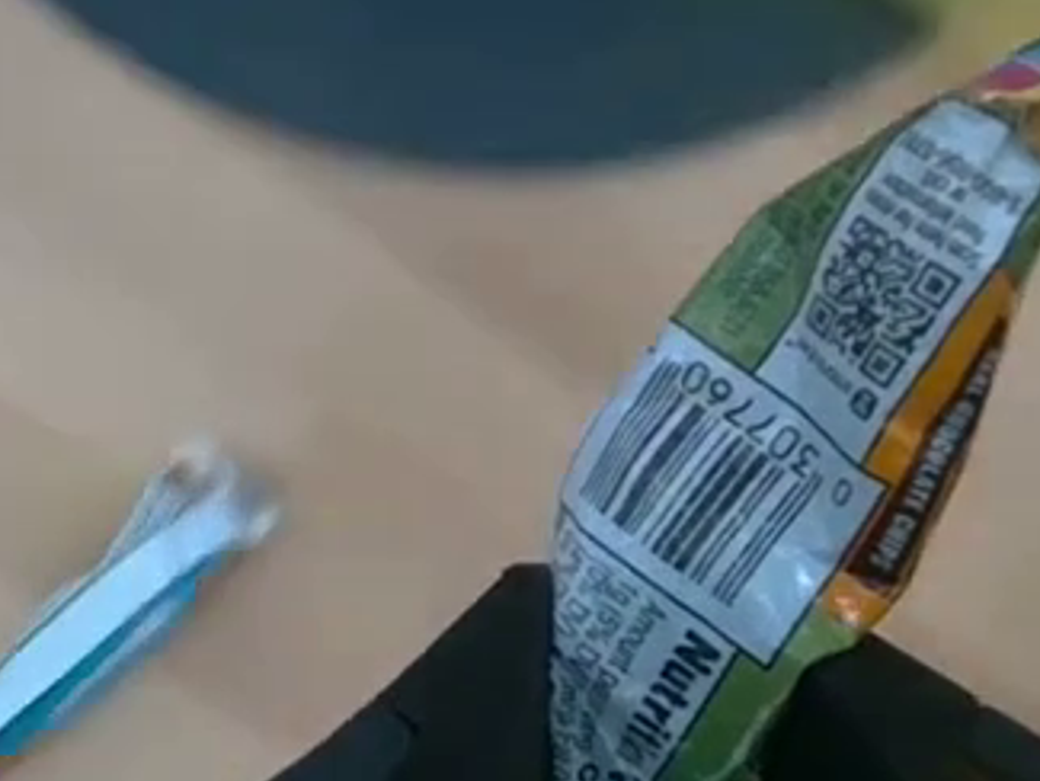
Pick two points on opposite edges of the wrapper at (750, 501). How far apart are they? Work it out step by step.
Actual size ≈ 2.9 cm
Edges: (590, 426), (909, 575)
Apparent size = √((909 − 590)² + (575 − 426)²) = 352 px
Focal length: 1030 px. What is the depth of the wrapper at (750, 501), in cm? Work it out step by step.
Distance = focal length × actual size / apparent size = 1030 × 2.9 / 352 = 8.5 cm
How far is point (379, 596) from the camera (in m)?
0.312
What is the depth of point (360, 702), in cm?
31.7
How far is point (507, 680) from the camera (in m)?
0.079
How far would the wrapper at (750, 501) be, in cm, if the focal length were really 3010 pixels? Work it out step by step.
Distance = focal length × actual size / apparent size = 3010 × 2.9 / 352 = 24.8 cm
